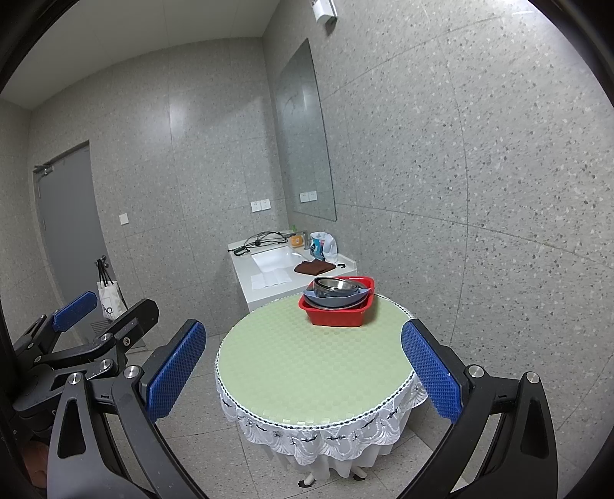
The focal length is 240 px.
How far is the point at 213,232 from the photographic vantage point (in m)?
1.954

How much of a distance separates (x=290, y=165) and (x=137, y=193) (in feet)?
4.330

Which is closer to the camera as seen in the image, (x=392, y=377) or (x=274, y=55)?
(x=392, y=377)

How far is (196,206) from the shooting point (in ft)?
6.049

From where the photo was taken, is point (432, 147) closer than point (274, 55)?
Yes

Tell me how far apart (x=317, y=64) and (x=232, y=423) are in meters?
2.201

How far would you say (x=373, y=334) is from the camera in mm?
620

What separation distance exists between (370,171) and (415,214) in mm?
283

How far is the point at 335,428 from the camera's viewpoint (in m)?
0.373

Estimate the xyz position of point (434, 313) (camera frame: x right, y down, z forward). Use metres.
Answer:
(0.482, 0.218, 0.760)

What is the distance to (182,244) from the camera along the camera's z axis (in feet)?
6.154

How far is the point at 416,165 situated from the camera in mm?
687

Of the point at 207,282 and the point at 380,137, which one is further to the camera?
the point at 207,282

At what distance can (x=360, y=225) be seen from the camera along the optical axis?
110.0cm

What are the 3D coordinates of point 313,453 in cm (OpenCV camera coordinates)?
(2.2, 43.6, 38.7)

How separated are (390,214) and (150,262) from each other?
1.940 m

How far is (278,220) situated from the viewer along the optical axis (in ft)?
7.024

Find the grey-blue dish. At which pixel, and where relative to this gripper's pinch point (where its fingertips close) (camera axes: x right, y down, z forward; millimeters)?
(334, 300), offset (86, 91, 515)
